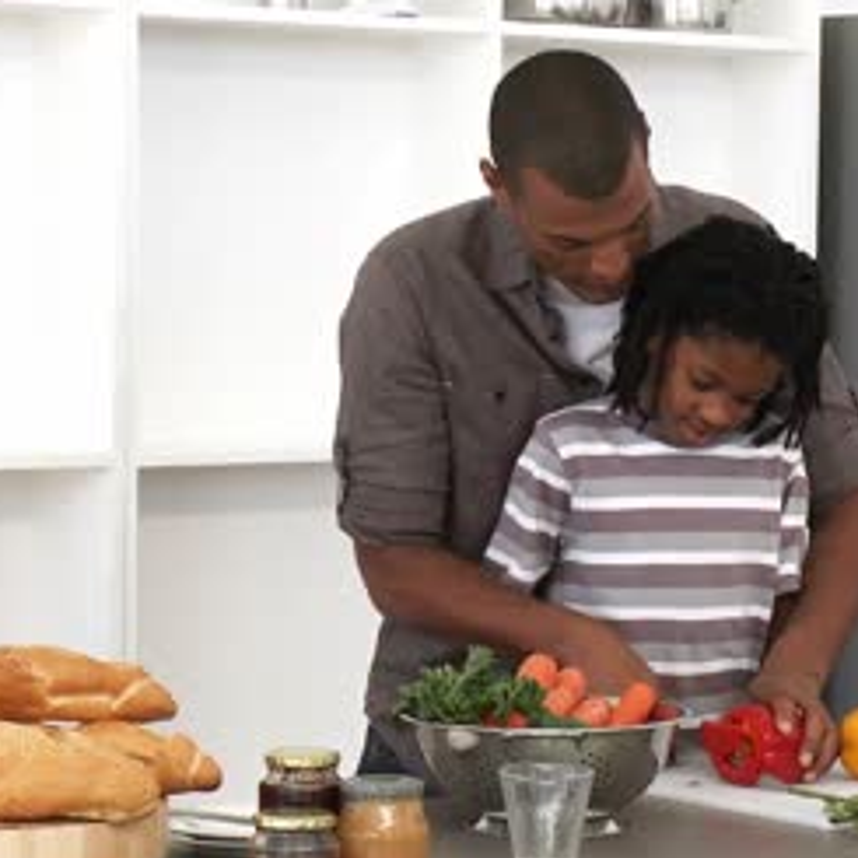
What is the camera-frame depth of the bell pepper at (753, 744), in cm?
306.1
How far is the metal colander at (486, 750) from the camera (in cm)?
276.4
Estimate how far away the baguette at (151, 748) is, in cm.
256.8
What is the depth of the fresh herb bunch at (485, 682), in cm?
277.9
